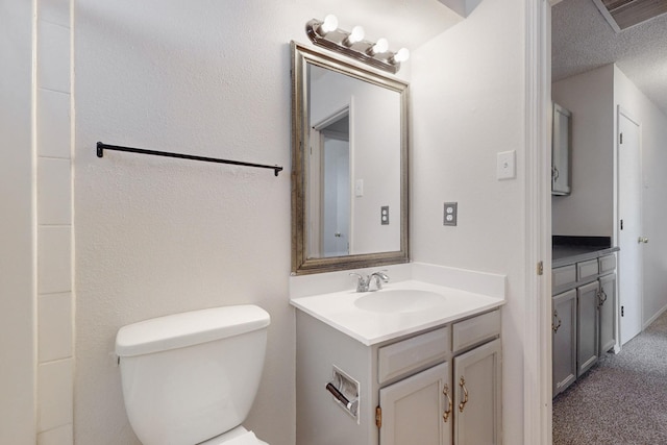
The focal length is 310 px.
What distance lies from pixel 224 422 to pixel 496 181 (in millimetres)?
1425

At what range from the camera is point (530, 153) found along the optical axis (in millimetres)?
1281

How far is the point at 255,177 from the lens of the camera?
1.32 metres

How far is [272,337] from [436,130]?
1.30 meters

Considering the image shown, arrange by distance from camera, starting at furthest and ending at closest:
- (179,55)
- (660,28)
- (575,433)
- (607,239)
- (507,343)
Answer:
(607,239)
(660,28)
(575,433)
(507,343)
(179,55)

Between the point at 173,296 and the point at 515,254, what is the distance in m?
1.37

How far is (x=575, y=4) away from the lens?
1834mm

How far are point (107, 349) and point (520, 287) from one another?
1.56m

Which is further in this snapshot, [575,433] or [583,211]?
[583,211]

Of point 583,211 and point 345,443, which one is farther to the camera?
point 583,211

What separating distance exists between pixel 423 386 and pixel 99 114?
1.41 meters

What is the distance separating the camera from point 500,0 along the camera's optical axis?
1.39m

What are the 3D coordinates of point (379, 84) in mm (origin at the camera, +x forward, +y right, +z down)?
(1666, 246, -729)

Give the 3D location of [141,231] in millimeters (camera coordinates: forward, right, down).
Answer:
(1090, -666, 33)

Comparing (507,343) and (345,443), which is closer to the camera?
(345,443)

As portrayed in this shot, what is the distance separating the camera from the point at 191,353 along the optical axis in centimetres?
98

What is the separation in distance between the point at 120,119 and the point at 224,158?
355 mm

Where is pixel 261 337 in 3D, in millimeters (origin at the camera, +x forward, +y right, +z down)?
(1120, -258, 408)

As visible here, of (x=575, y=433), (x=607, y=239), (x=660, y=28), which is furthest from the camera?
(x=607, y=239)

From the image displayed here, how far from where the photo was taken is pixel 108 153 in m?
1.04

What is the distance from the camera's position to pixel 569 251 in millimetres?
2223

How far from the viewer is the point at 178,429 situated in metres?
0.97

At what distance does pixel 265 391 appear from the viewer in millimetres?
1340
